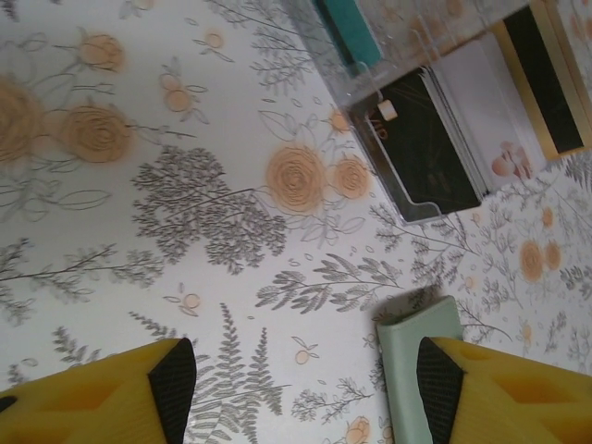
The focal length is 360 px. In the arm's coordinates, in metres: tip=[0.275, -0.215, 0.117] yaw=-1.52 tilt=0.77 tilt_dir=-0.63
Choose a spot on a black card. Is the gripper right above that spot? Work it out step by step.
Black card: pixel (421, 139)
Where the gripper would land: (198, 313)
Offset right in the picture ≈ 0.121 m
Offset up in the picture ≈ 0.098 m
Picture right, in the arm's axes = (cos(yaw), sin(yaw)) = (cos(-1.52), sin(-1.52)) = (0.051, -0.999)
Picture up, in the arm's axes = (-sin(yaw), cos(yaw)) = (0.999, 0.051)
Move = offset right * picture right + offset up * picture up = 0.121 * (0.051, -0.999) + 0.098 * (0.999, 0.051) = (0.104, -0.116) m
Target = tip + move = (0.275, -0.215) + (0.104, -0.116) = (0.379, -0.331) m
Distance to move = sqrt(0.104^2 + (-0.116)^2) = 0.156 m
Lined up (within 0.02 m)? 0.156 >= 0.02, so no
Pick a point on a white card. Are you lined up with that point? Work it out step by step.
White card: pixel (486, 111)
Where the gripper would land: (198, 313)
Offset right in the picture ≈ 0.149 m
Offset up in the picture ≈ 0.112 m
Picture right, in the arm's axes = (cos(yaw), sin(yaw)) = (cos(-1.52), sin(-1.52)) = (0.051, -0.999)
Picture up, in the arm's axes = (-sin(yaw), cos(yaw)) = (0.999, 0.051)
Move = offset right * picture right + offset up * picture up = 0.149 * (0.051, -0.999) + 0.112 * (0.999, 0.051) = (0.119, -0.143) m
Target = tip + move = (0.275, -0.215) + (0.119, -0.143) = (0.394, -0.358) m
Distance to move = sqrt(0.119^2 + (-0.143)^2) = 0.186 m
Lined up (within 0.02 m)? 0.186 >= 0.02, so no
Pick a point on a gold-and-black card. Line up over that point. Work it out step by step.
Gold-and-black card: pixel (541, 78)
Where the gripper would land: (198, 313)
Offset right in the picture ≈ 0.163 m
Offset up in the picture ≈ 0.124 m
Picture right, in the arm's axes = (cos(yaw), sin(yaw)) = (cos(-1.52), sin(-1.52)) = (0.051, -0.999)
Picture up, in the arm's axes = (-sin(yaw), cos(yaw)) = (0.999, 0.051)
Move = offset right * picture right + offset up * picture up = 0.163 * (0.051, -0.999) + 0.124 * (0.999, 0.051) = (0.132, -0.157) m
Target = tip + move = (0.275, -0.215) + (0.132, -0.157) = (0.407, -0.372) m
Distance to move = sqrt(0.132^2 + (-0.157)^2) = 0.205 m
Lined up already (within 0.02 m)? 0.205 >= 0.02, so no
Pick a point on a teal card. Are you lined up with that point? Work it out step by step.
Teal card: pixel (347, 31)
Where the gripper would land: (198, 313)
Offset right in the picture ≈ 0.075 m
Offset up in the picture ≈ 0.158 m
Picture right, in the arm's axes = (cos(yaw), sin(yaw)) = (cos(-1.52), sin(-1.52)) = (0.051, -0.999)
Picture up, in the arm's axes = (-sin(yaw), cos(yaw)) = (0.999, 0.051)
Move = offset right * picture right + offset up * picture up = 0.075 * (0.051, -0.999) + 0.158 * (0.999, 0.051) = (0.162, -0.067) m
Target = tip + move = (0.275, -0.215) + (0.162, -0.067) = (0.437, -0.282) m
Distance to move = sqrt(0.162^2 + (-0.067)^2) = 0.175 m
Lined up (within 0.02 m)? 0.175 >= 0.02, so no
